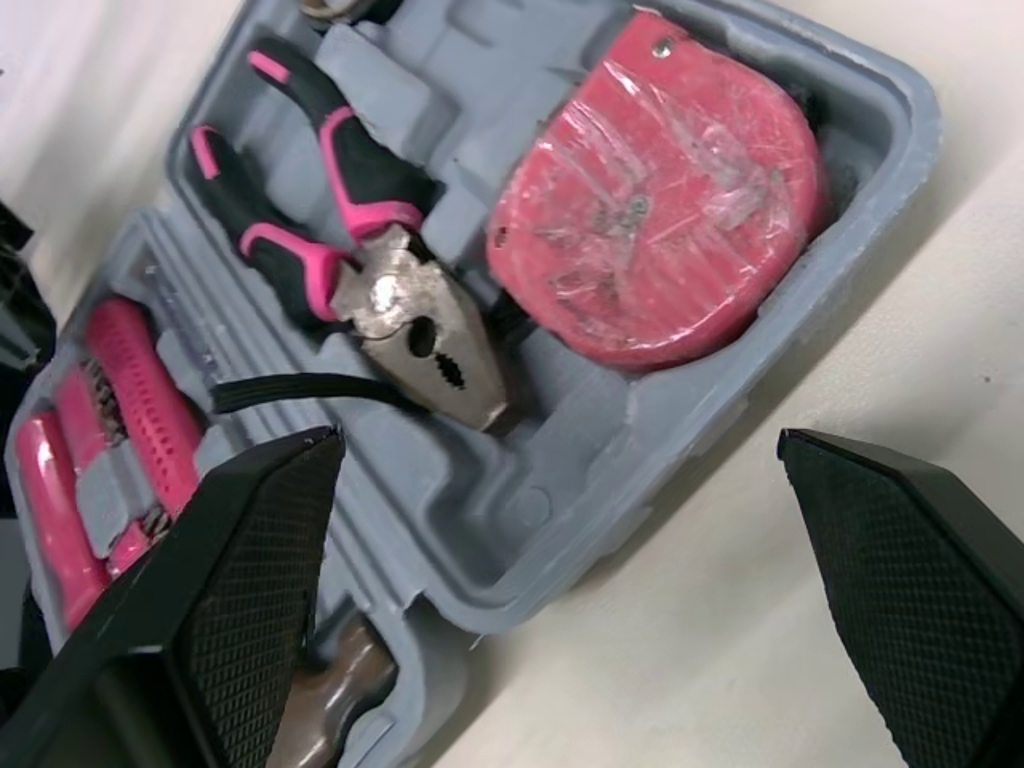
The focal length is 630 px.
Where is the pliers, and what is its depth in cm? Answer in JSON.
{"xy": [418, 324], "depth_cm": 14.2}
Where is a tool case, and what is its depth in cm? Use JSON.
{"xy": [464, 528], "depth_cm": 13.2}
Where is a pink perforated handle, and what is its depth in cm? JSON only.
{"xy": [162, 424], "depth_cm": 19.1}
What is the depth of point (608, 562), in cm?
12.5
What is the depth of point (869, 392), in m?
0.10
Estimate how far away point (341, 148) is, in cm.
16.0
